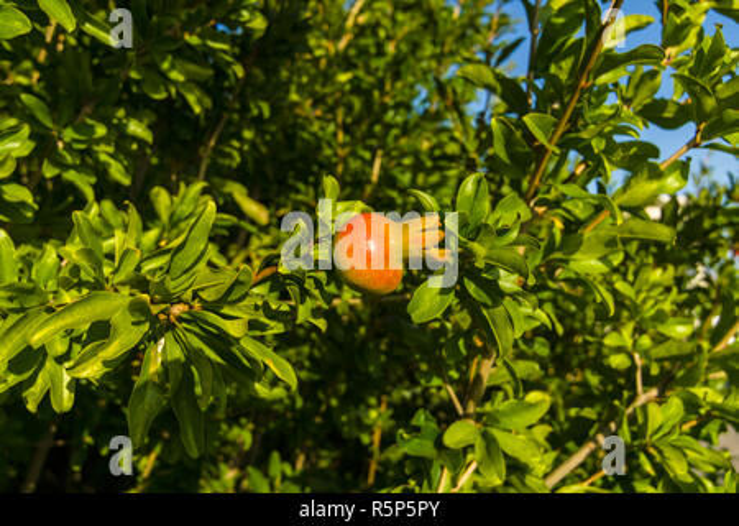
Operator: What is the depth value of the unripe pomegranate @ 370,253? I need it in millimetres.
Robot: 356 millimetres.
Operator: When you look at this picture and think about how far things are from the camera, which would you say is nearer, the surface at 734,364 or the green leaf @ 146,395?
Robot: The green leaf @ 146,395.
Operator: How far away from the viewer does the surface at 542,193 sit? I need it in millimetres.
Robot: 436 millimetres.
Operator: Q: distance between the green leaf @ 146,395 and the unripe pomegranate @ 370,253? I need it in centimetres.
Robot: 13.2 centimetres.
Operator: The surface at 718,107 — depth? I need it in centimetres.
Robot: 39.5 centimetres.
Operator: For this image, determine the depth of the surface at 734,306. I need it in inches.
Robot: 19.7 inches.
